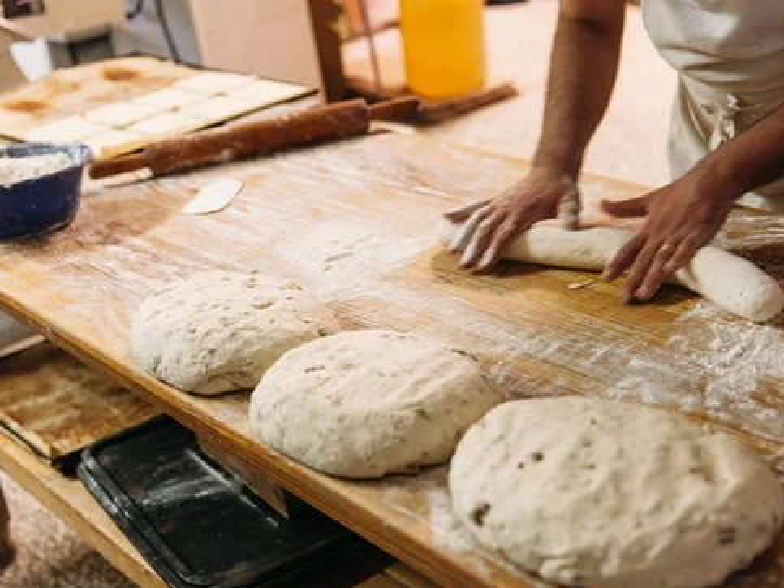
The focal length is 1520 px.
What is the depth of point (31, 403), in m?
2.22
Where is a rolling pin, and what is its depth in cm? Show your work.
Location: (257, 137)
Opposite edges: (88, 172), (416, 104)
Size in the image = √((416 - 88)² + (172 - 104)²) = 335 px
True size ≈ 50.8 cm
Depth = focal length × true size / size in the image = 1520 × 50.8 / 335 = 230.5 cm
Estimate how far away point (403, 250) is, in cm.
190.1
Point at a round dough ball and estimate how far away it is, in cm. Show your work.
Location: (616, 496)
Opposite edges: (450, 470), (781, 522)
Size in the image = √((781 - 450)² + (522 - 470)²) = 335 px
True size ≈ 29.7 cm
Depth = focal length × true size / size in the image = 1520 × 29.7 / 335 = 134.8 cm
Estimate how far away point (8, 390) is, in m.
2.27
